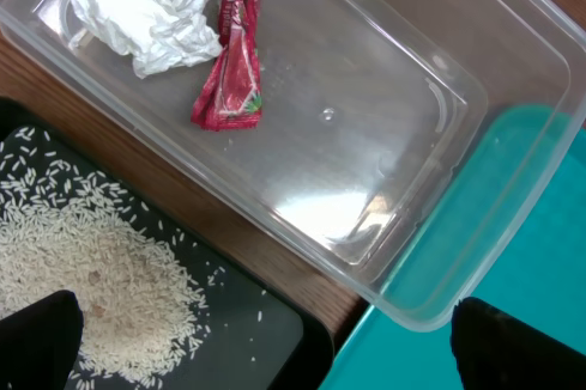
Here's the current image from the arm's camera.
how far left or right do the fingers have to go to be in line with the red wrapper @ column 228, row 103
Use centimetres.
2.6 to the left
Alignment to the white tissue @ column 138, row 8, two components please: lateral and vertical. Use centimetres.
7.4 to the left; 6.1 up
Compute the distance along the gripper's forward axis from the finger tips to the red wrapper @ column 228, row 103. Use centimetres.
18.0
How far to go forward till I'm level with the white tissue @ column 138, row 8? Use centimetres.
16.9
